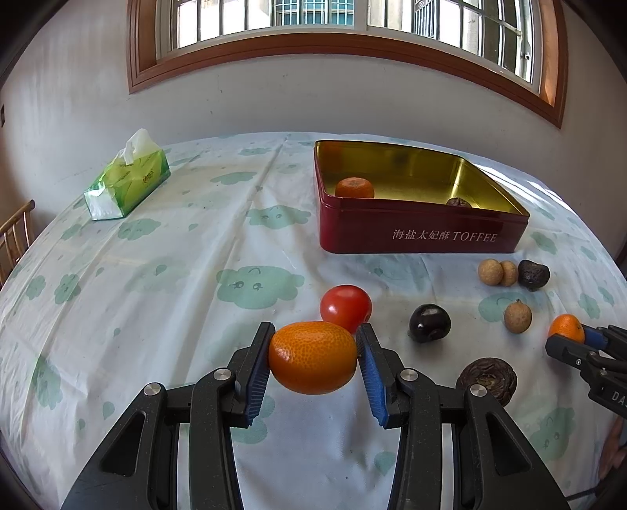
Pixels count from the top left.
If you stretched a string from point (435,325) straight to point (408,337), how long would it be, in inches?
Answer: 0.8 in
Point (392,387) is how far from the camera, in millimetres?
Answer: 73 mm
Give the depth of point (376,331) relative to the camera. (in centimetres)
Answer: 14.9 cm
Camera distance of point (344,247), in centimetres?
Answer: 19.9 cm
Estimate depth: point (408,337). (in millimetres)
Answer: 145 mm
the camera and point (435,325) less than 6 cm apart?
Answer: no
